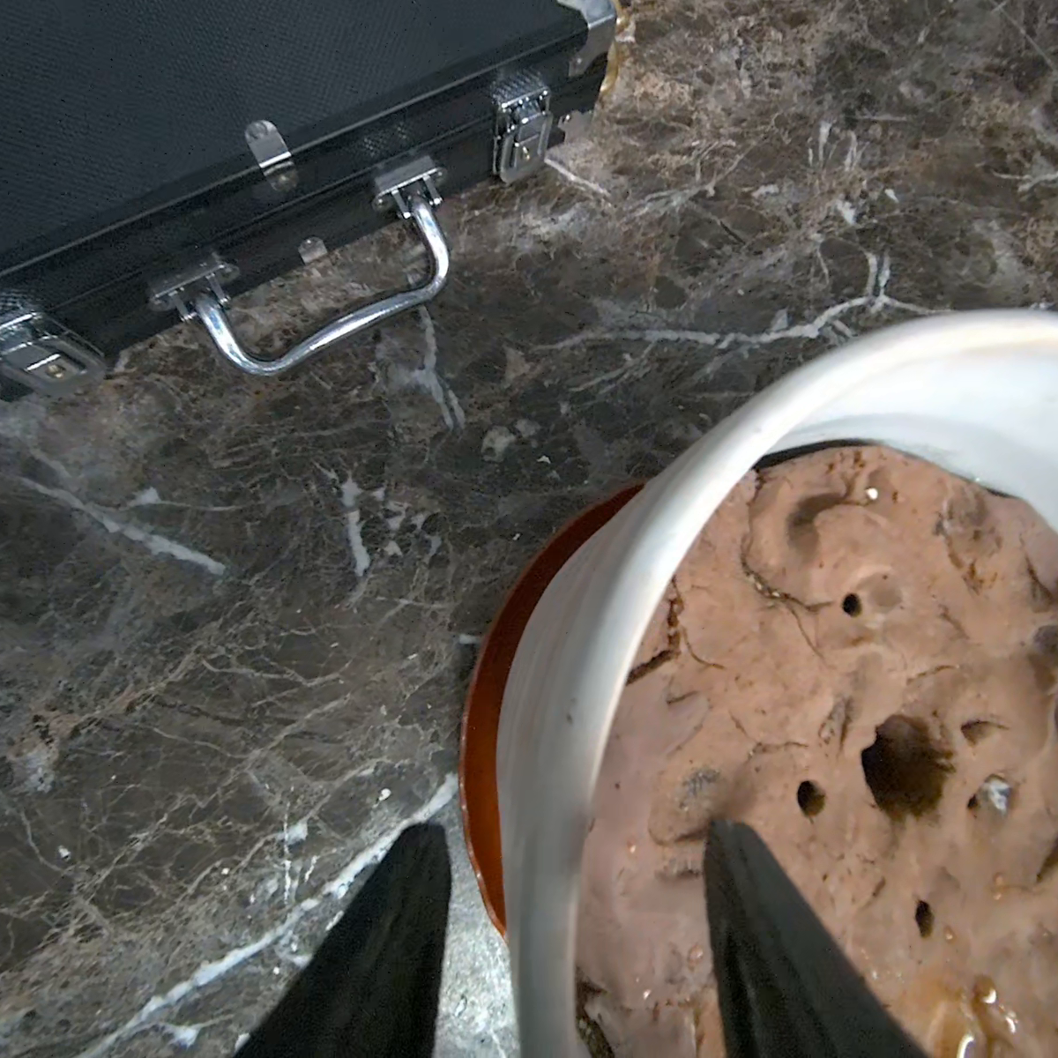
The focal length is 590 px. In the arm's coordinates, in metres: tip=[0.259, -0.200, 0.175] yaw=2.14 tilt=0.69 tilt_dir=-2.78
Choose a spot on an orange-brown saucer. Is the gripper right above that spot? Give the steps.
Orange-brown saucer: at (484, 696)
Going straight down, the gripper lands at: (575, 848)
Error right in the picture ≈ -0.012 m
Error up in the picture ≈ 0.013 m
Picture right, in the arm's axes = (cos(yaw), sin(yaw)) = (cos(2.14), sin(2.14)) = (-0.539, 0.842)
Picture up, in the arm's axes = (-sin(yaw), cos(yaw)) = (-0.842, -0.539)
Move = error right * picture right + error up * picture up = -0.012 * (-0.539, 0.842) + 0.013 * (-0.842, -0.539) = (-0.004, -0.017) m
Target = tip + move = (0.259, -0.200) + (-0.004, -0.017) = (0.255, -0.217) m
Distance to move = sqrt((-0.004)^2 + (-0.017)^2) = 0.017 m
Lined up (within 0.02 m)? 0.017 < 0.02, so yes
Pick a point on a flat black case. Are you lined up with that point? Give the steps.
Flat black case: at (109, 137)
Going straight down, the gripper lands at: (575, 848)
Error right in the picture ≈ -0.143 m
Error up in the picture ≈ 0.188 m
Picture right, in the arm's axes = (cos(yaw), sin(yaw)) = (cos(2.14), sin(2.14)) = (-0.539, 0.842)
Picture up, in the arm's axes = (-sin(yaw), cos(yaw)) = (-0.842, -0.539)
Move = error right * picture right + error up * picture up = -0.143 * (-0.539, 0.842) + 0.188 * (-0.842, -0.539) = (-0.081, -0.222) m
Target = tip + move = (0.259, -0.200) + (-0.081, -0.222) = (0.178, -0.422) m
Distance to move = sqrt((-0.081)^2 + (-0.222)^2) = 0.236 m
Lined up (within 0.02 m)? 0.236 >= 0.02, so no
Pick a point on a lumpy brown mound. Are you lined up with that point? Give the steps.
Lumpy brown mound: at (890, 733)
Going straight down, the gripper lands at: (575, 848)
Error right in the picture ≈ 0.097 m
Error up in the picture ≈ 0.008 m
Picture right, in the arm's axes = (cos(yaw), sin(yaw)) = (cos(2.14), sin(2.14)) = (-0.539, 0.842)
Picture up, in the arm's axes = (-sin(yaw), cos(yaw)) = (-0.842, -0.539)
Move = error right * picture right + error up * picture up = 0.097 * (-0.539, 0.842) + 0.008 * (-0.842, -0.539) = (-0.059, 0.077) m
Target = tip + move = (0.259, -0.200) + (-0.059, 0.077) = (0.200, -0.123) m
Distance to move = sqrt((-0.059)^2 + 0.077^2) = 0.097 m
Lined up (within 0.02 m)? 0.097 >= 0.02, so no
